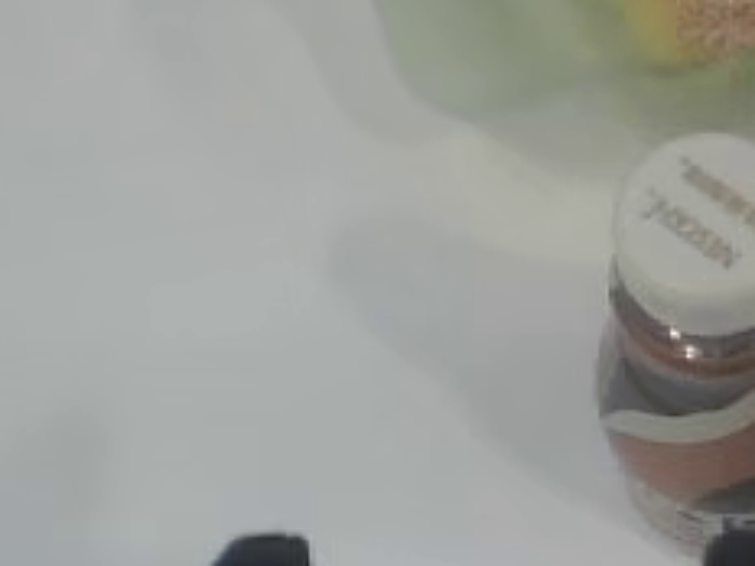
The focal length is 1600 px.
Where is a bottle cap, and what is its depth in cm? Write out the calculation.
Location: (711, 229)
Edge pixels: (712, 134), (712, 336)
Size in pixels = 336 − 134 = 202 px
True size ≈ 3.3 cm
Distance from the camera = focal length × true size ÷ size in pixels = 1600 × 3.3 ÷ 202 = 26.1 cm
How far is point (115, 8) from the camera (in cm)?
49.8
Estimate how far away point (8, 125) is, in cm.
48.9
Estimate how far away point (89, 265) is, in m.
0.465
